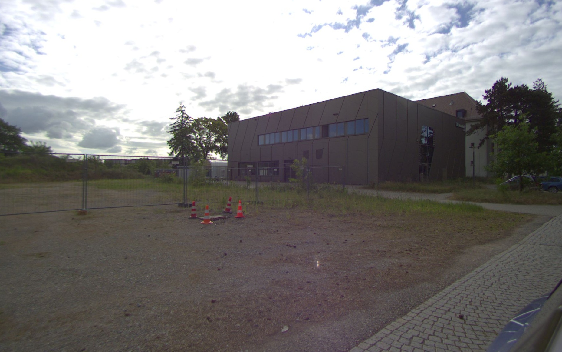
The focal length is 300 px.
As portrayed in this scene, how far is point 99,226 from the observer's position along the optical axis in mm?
7831

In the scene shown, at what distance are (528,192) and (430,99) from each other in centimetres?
6101

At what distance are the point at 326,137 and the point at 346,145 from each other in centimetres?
326

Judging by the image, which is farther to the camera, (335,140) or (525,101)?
(525,101)

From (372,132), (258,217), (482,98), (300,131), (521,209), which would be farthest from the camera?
(482,98)

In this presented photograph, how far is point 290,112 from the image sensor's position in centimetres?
4118

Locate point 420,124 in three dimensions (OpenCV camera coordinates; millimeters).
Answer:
(17606, -6244, 37999)

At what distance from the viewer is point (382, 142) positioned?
105 feet

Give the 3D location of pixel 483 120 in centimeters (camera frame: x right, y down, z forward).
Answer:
(3651, -958, 5448)

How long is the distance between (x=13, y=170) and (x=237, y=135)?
31.8m

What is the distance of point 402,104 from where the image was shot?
34.9 metres

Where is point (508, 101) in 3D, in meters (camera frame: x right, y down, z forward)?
(37.56, -11.87, 49.78)

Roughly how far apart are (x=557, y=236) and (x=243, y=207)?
933 centimetres

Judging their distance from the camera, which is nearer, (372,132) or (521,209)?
(521,209)

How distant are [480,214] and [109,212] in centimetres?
1334

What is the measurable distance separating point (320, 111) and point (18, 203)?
30814 millimetres

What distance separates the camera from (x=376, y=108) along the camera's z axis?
1242 inches

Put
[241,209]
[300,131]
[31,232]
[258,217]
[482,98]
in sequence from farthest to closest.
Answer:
[482,98] > [300,131] > [241,209] > [258,217] > [31,232]

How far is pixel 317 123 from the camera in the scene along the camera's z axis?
3780 cm

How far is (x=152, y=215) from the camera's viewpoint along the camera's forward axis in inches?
376

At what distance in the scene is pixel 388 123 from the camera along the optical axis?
108 ft

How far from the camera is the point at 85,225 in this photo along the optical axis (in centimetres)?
800

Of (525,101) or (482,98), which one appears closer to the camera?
(525,101)
